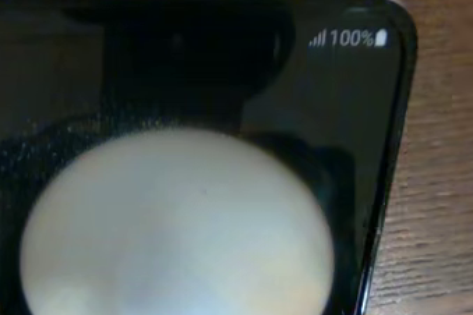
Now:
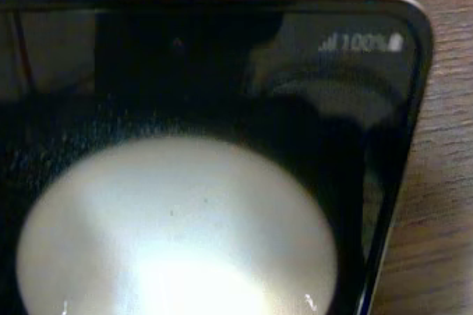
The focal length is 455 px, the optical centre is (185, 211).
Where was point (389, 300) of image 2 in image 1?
out of view
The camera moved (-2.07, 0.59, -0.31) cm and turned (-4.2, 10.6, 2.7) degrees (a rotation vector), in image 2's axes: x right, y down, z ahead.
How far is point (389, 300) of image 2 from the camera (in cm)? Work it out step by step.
In image 1: out of view, so can't triangulate
Depth by eye ≈ 12.6 cm
